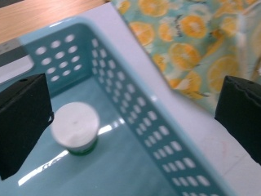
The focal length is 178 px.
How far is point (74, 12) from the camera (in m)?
0.310
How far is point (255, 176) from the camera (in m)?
0.201
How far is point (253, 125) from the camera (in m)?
0.071
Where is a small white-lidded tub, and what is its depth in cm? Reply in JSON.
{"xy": [74, 126], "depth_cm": 14.9}
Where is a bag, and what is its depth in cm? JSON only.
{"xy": [193, 37], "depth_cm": 27.7}
